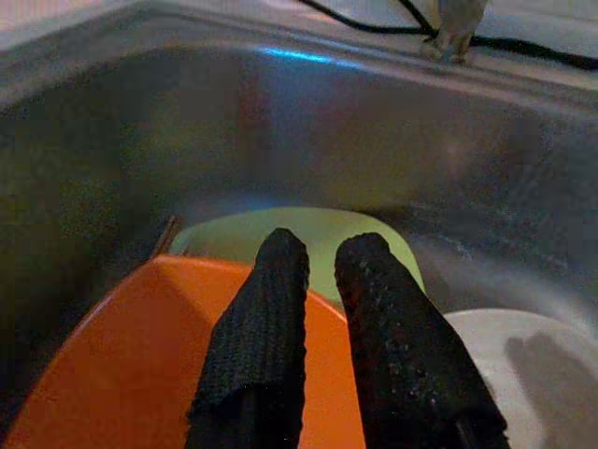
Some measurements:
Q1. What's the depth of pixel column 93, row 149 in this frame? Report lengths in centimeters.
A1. 24.1 cm

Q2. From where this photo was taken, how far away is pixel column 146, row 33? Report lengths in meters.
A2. 0.282 m

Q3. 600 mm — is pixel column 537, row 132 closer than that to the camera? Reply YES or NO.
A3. YES

